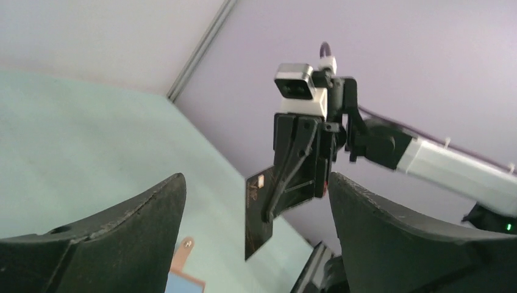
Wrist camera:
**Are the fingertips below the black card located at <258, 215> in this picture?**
No.

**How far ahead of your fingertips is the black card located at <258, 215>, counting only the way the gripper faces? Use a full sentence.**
Depth-wise, along the approach, the black card located at <258, 215> lies in front of the fingers by 3.2 centimetres.

